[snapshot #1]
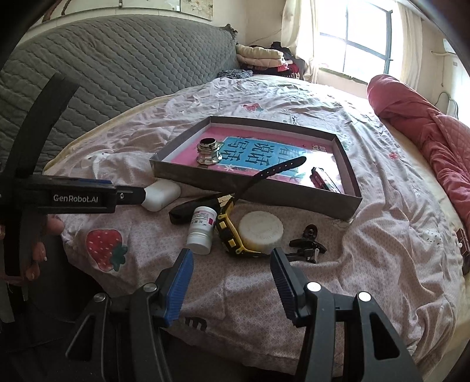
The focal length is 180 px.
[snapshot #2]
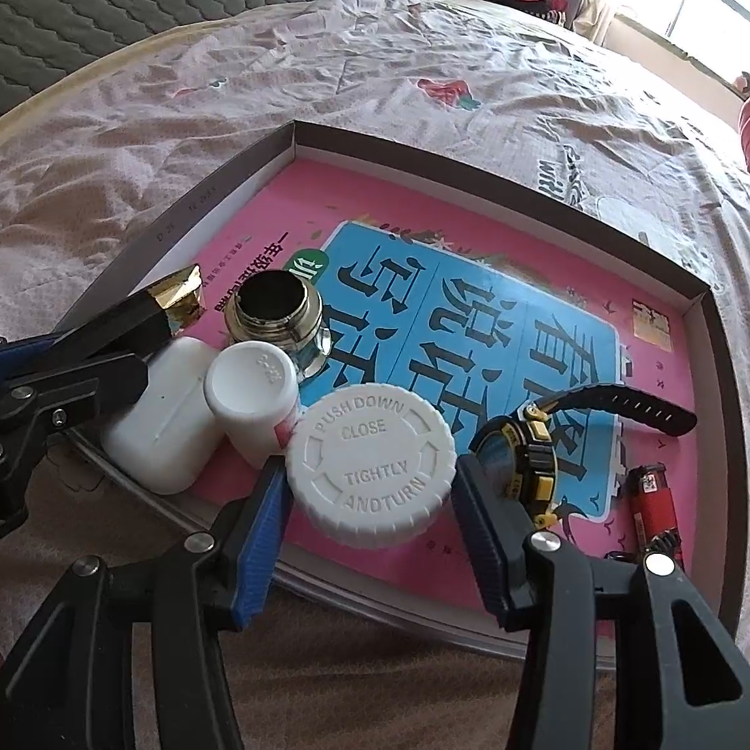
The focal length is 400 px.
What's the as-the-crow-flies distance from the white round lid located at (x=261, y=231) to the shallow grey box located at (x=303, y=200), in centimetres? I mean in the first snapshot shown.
6.8
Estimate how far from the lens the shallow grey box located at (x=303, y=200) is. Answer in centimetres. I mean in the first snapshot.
20.6
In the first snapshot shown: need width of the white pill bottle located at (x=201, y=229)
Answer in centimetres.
2.5
